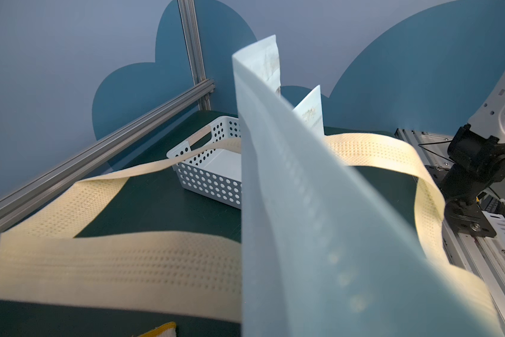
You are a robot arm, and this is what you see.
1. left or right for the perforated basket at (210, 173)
Left
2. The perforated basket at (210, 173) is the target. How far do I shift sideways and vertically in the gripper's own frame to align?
Left 11.3 centimetres, down 8.2 centimetres
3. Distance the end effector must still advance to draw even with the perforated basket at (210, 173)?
26.3 centimetres
